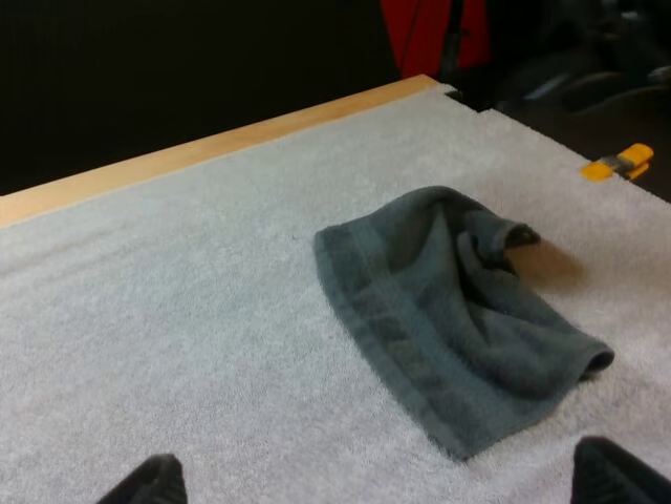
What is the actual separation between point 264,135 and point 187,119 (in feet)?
0.697

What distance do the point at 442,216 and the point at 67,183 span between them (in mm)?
406

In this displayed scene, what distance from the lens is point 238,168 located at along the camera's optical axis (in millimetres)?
731

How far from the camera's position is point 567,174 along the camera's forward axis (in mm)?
742

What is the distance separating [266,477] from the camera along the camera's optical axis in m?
0.436

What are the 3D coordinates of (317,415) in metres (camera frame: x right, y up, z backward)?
(-0.025, -0.113, -0.475)

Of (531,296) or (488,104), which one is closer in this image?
(531,296)

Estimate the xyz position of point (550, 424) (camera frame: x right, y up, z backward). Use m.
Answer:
(0.149, -0.120, -0.476)

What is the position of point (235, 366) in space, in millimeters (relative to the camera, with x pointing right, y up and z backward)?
(-91, -82, -508)

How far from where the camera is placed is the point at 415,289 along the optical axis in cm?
58.0

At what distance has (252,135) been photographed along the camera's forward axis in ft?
2.598

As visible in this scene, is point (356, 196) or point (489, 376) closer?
point (489, 376)

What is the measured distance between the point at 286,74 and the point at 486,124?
35.5 centimetres

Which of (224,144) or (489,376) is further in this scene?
(224,144)

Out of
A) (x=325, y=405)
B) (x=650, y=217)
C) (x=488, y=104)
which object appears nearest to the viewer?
(x=325, y=405)

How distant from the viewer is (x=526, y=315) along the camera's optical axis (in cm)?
55.2

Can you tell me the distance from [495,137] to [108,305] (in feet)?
1.644

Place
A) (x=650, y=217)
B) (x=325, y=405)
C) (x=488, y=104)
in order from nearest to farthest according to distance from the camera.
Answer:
1. (x=325, y=405)
2. (x=650, y=217)
3. (x=488, y=104)

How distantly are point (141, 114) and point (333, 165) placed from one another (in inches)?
13.27

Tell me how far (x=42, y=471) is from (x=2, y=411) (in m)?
0.067

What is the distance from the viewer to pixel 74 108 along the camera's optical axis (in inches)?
34.32

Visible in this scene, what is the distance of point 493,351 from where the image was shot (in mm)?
514

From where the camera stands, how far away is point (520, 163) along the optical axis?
757 mm
